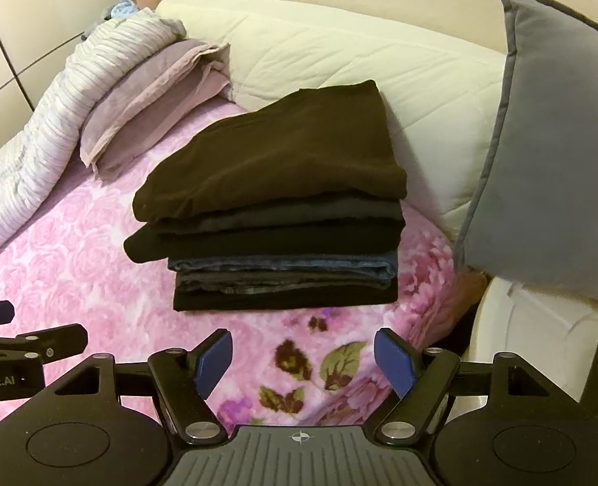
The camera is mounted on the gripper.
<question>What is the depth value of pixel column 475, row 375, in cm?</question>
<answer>7.8 centimetres</answer>
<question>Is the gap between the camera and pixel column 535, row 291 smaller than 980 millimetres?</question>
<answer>yes</answer>
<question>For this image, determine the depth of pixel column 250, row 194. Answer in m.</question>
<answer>0.369 metres</answer>
